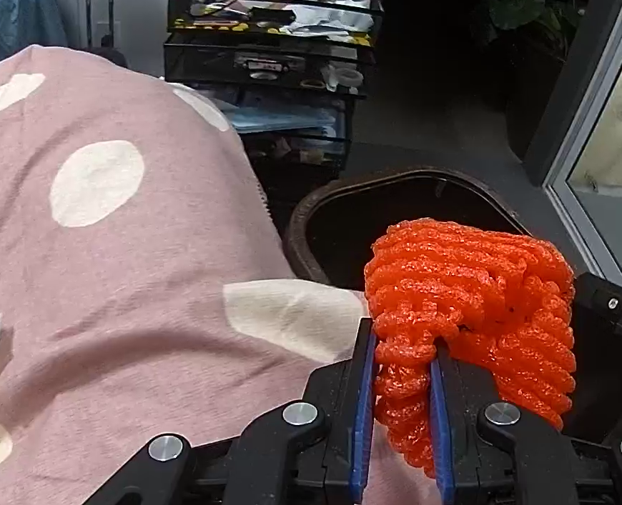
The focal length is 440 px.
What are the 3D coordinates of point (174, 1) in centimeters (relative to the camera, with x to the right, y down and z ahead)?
(-22.8, -37.1, 57.1)

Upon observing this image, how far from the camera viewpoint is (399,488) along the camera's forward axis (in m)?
0.16

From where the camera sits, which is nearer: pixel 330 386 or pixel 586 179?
pixel 330 386

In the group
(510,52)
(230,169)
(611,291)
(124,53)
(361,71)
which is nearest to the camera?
(611,291)

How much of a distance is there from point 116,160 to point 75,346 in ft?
0.47

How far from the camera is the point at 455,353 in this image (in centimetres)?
10.7

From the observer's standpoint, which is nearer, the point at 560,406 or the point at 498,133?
the point at 560,406

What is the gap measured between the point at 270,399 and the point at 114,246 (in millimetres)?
122

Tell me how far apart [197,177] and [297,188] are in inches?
19.91

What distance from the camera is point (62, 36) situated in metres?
1.02

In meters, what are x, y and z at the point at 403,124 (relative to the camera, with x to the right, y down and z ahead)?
(0.395, -0.560, 1.835)

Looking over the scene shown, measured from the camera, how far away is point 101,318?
0.590ft

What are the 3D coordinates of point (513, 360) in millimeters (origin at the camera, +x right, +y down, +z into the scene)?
(54, 31, 108)

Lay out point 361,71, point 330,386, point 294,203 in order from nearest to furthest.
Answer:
point 330,386 → point 361,71 → point 294,203

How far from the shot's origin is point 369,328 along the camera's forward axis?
11.2cm

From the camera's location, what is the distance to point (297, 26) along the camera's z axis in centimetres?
59.5

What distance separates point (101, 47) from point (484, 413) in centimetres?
137.1

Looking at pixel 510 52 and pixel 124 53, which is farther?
pixel 510 52

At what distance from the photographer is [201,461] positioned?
0.07 m

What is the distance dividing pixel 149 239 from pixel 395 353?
16.9 centimetres

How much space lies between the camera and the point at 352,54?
62.7 centimetres

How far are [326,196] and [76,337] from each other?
24.7cm

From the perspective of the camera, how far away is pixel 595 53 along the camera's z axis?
1.14m
